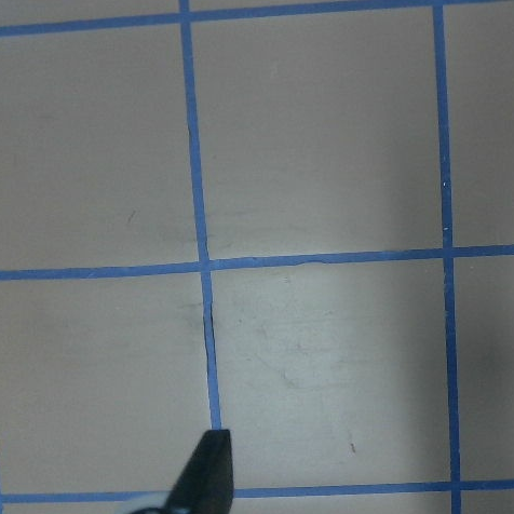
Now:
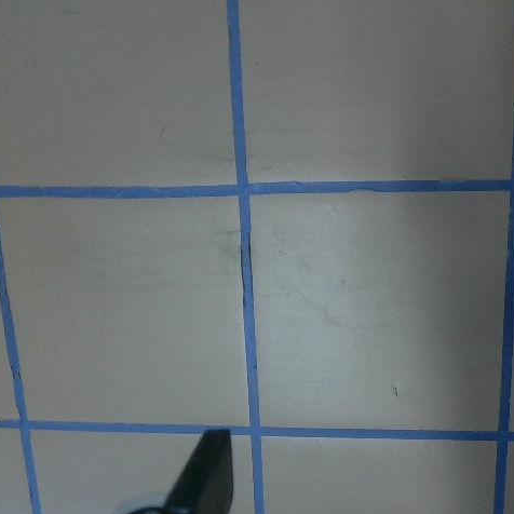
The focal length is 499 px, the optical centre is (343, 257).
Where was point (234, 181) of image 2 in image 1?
[197, 259]
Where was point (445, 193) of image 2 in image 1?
[386, 263]
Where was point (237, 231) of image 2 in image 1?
[199, 304]
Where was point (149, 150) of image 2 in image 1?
[119, 234]
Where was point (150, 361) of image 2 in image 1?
[120, 430]
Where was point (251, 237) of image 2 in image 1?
[212, 308]
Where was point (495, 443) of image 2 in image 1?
[448, 493]
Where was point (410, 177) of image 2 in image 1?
[354, 249]
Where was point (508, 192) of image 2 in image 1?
[441, 259]
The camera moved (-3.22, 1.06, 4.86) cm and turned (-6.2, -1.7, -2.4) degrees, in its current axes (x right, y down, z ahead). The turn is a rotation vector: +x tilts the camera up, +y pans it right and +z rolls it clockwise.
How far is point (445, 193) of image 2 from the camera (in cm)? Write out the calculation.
Match in image 1: (386, 263)
Lens distortion: small
With the camera's turn undone = (386, 263) rotated by (6.2, 1.7, 2.4) degrees = (402, 211)
Disparity in x = 402 - 445 = -43 px
Pixels from centre = 402 - 343 = 59 px
Depth = (focal length * move right - pixels from centre * move ahead) / disparity = (499 * (-3.22) - 59 * 4.86) / (-43) = (-1606.78 - 286.74) / (-43) = -1893.52 / (-43) = 44.0 cm
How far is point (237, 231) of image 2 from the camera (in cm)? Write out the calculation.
Match in image 1: (199, 304)
Lens distortion: small
With the camera's turn undone = (199, 304) rotated by (6.2, 1.7, 2.4) degrees = (215, 244)
Disparity in x = 215 - 237 = -22 px
Pixels from centre = 215 - 343 = -128 px
Depth = (focal length * move right - pixels from centre * move ahead) / disparity = (499 * (-3.22) - (-128) * 4.86) / (-22) = (-1606.78 - (-622.08)) / (-22) = -984.7 / (-22) = 44.8 cm
